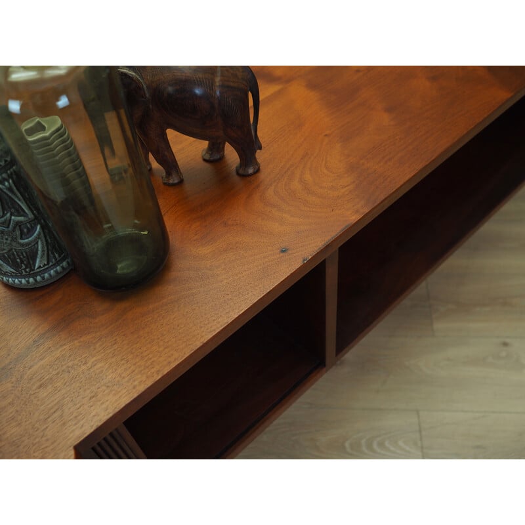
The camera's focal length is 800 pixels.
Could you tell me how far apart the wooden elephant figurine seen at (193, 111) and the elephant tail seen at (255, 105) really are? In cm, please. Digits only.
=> 8.6
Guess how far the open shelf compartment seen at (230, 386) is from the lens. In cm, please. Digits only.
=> 105.4
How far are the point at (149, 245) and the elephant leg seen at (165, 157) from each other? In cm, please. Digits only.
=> 13.1
